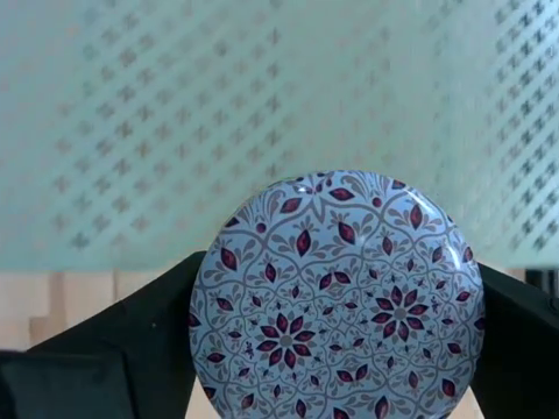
Tell me the distance between the camera and the patterned round cup at (334, 295). In camera coordinates, the patterned round cup at (334, 295) has a depth of 75 mm.
How far does the camera sit from the point at (82, 143)? Relative to the camera, the point at (82, 143) sits at a depth of 164 mm.
What's the distance to the point at (66, 225) from the camera position? The point at (66, 225) sits 162 mm from the camera.
